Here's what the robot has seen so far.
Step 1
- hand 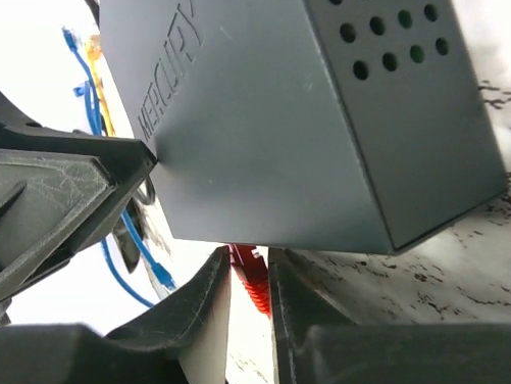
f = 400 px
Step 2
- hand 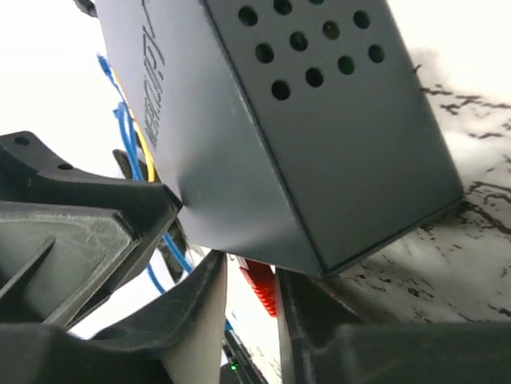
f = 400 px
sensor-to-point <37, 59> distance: 60.4 centimeters
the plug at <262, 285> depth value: 15.2 centimeters
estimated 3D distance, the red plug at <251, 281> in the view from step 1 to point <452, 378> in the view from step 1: 12.2 centimeters
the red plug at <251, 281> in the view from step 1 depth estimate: 14.9 centimeters
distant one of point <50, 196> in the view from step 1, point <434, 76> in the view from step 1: point <50, 196> in the view from step 1
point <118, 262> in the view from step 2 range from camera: 14.6 centimeters
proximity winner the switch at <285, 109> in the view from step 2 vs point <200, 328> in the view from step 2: the switch at <285, 109> in the view from step 2
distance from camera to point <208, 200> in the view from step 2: 11.4 centimeters
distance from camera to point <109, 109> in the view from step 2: 65.3 centimeters
